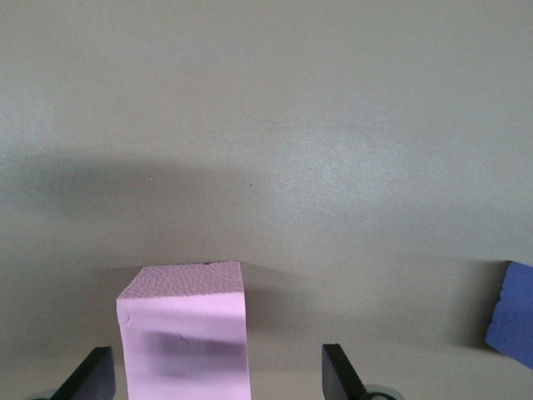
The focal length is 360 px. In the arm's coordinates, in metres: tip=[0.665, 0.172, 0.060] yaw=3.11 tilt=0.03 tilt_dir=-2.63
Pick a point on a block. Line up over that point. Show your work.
Block: pixel (180, 313)
Spot straight below the gripper: (219, 350)
Error right in the picture ≈ -0.017 m
Error up in the picture ≈ 0.019 m
Picture right, in the arm's axes = (cos(yaw), sin(yaw)) = (cos(3.11), sin(3.11)) = (-1.000, 0.032)
Picture up, in the arm's axes = (-sin(yaw), cos(yaw)) = (-0.032, -1.000)
Move = error right · picture right + error up · picture up = -0.017 · (-1.000, 0.032) + 0.019 · (-0.032, -1.000) = (0.016, -0.020) m
Goal = tip + move = (0.665, 0.172) + (0.016, -0.020) = (0.681, 0.152) m
Length of the move = √(0.016² + (-0.020)²) = 0.026 m
Lined up already (within 0.02 m)? 0.026 ≥ 0.02, so no
